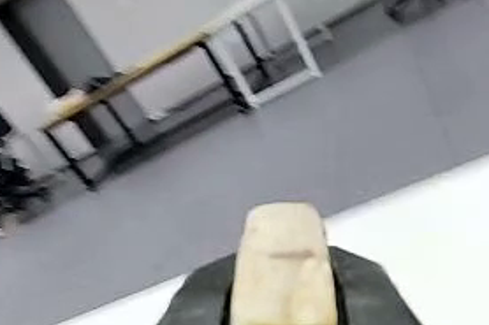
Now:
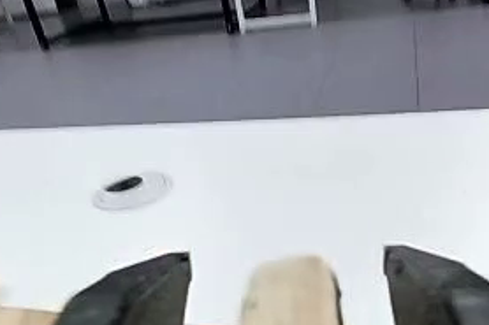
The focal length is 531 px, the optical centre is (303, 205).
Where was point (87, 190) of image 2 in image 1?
out of view
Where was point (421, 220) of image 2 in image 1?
out of view
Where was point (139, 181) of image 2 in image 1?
out of view
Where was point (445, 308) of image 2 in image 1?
on the gripper
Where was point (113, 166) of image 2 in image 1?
out of view
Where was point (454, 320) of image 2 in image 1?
on the gripper
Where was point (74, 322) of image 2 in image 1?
on the gripper
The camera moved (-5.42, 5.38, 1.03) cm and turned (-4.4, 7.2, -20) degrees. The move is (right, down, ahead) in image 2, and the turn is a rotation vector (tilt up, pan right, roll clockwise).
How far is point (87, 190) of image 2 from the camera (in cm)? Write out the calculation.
Match in image 1: out of view, so can't triangulate
Depth by eye ≈ 37.3 cm
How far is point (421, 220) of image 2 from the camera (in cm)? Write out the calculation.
Match in image 1: out of view, so can't triangulate
Depth by eye ≈ 29.0 cm
